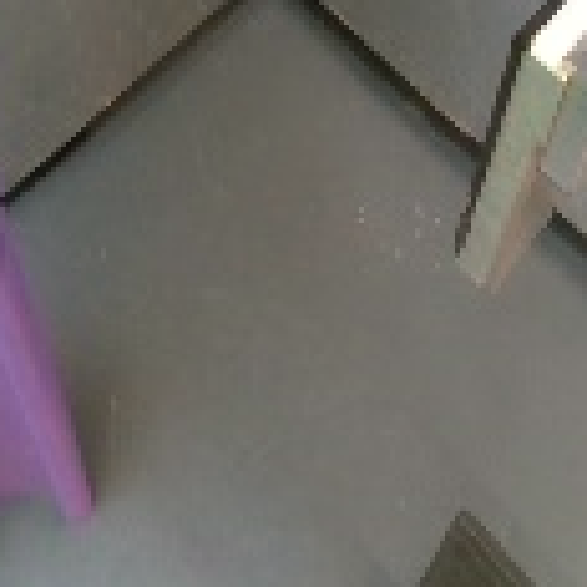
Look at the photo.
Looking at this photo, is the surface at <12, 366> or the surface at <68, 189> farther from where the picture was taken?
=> the surface at <68, 189>
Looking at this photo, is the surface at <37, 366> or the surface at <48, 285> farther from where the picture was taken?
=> the surface at <48, 285>
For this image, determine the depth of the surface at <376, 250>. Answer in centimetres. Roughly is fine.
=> 34 cm
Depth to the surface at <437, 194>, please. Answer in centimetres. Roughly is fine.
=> 35 cm
